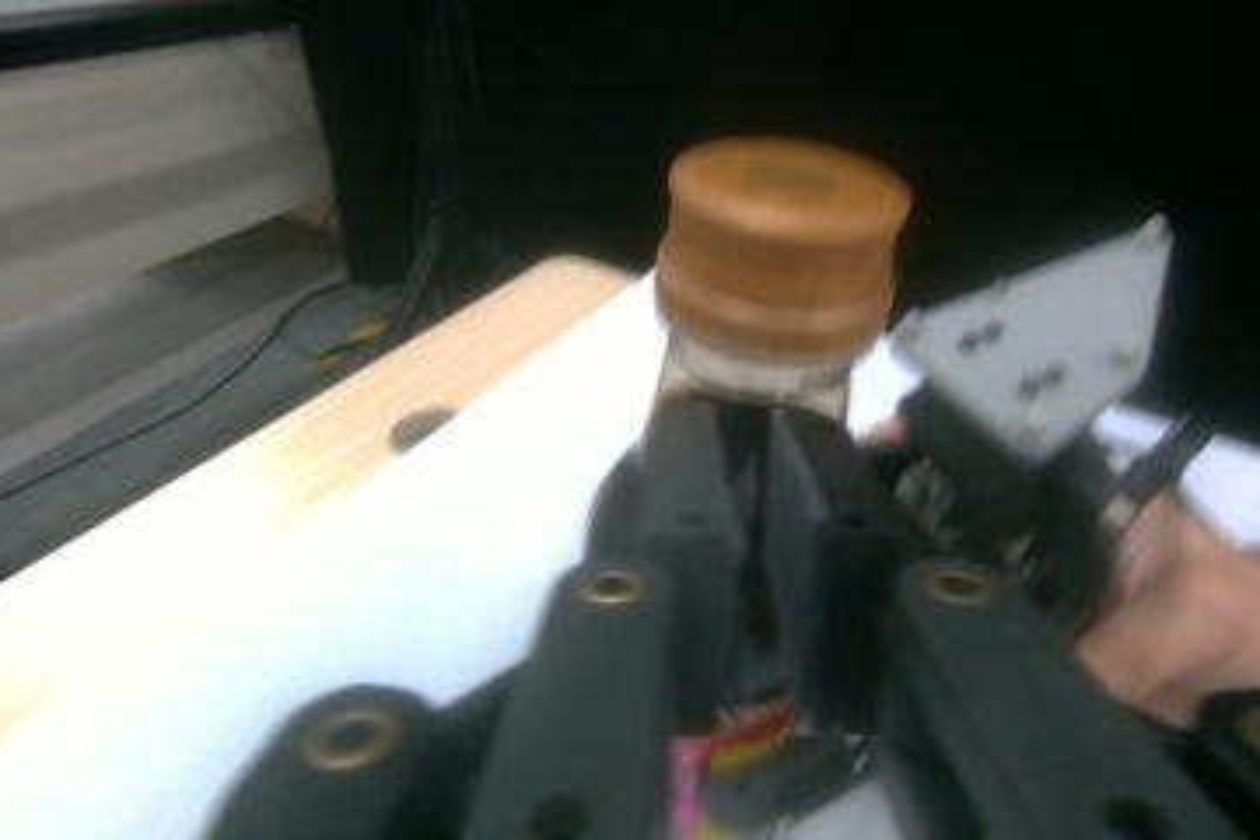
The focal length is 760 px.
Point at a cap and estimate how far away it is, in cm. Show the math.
Position in the image: (782, 246)
Endpoints: (670, 227), (893, 272)
Apparent span = √((893 - 670)² + (272 - 227)²) = 227 px
Real span ≈ 3.6 cm
Distance = focal length × real span / apparent span = 760 × 3.6 / 227 = 12.1 cm
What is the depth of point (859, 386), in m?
0.509
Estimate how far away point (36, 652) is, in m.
0.327
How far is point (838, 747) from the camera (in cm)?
18.2
